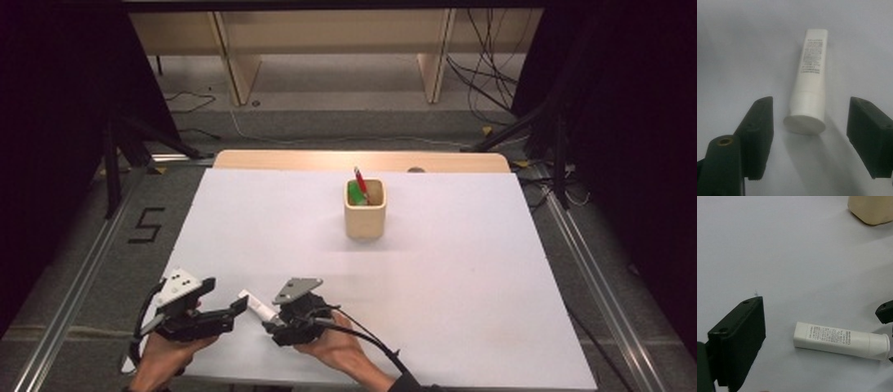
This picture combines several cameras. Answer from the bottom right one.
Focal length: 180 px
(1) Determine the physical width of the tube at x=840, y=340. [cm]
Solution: around 2.3 cm
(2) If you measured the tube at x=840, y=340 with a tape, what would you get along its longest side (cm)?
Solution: around 8.9 cm
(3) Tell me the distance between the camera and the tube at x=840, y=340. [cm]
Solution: around 16.4 cm
